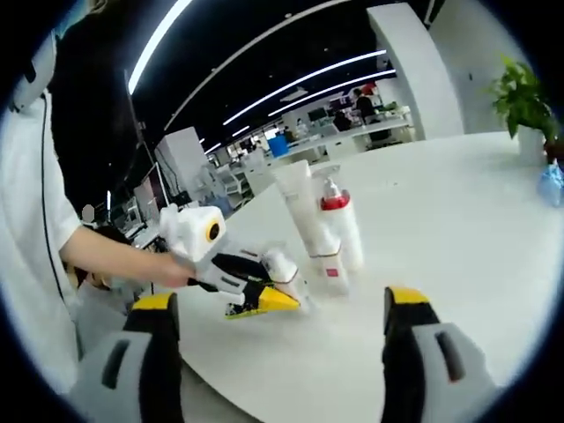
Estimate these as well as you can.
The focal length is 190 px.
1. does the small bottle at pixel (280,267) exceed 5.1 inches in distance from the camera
Yes.
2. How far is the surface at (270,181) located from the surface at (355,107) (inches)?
105.4 inches.
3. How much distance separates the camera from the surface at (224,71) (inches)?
104.3 inches.
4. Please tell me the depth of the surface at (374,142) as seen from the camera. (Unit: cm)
277.0 centimetres.
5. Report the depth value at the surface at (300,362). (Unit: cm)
16.0 centimetres.
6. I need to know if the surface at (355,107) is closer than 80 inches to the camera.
No.
